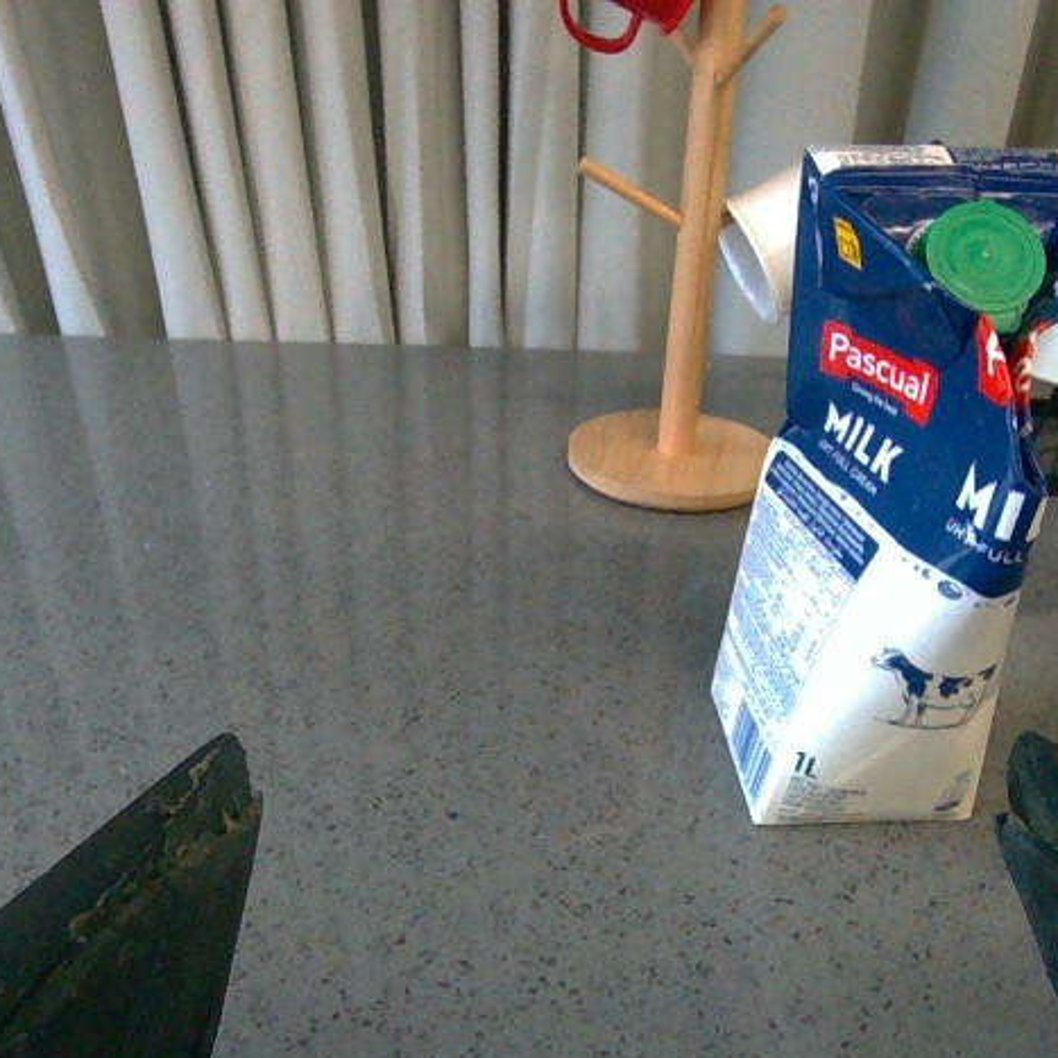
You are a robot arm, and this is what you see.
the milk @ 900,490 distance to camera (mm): 241
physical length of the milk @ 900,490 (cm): 20.0
